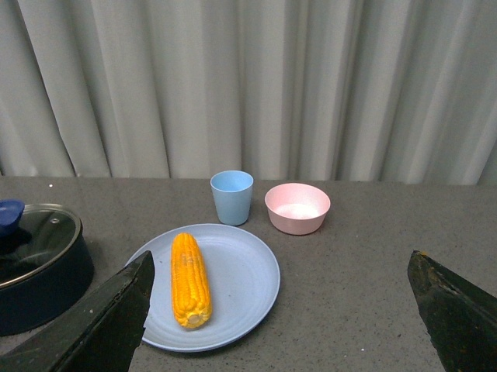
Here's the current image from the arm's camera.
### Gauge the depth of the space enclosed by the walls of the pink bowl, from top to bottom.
4.3 cm.

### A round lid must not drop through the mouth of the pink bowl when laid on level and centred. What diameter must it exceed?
11.0 cm.

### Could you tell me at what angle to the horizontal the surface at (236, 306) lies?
3°.

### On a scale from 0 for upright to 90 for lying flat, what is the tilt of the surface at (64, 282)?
5°.

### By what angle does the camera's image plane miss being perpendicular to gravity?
61°.

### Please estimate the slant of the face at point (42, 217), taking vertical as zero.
55°.

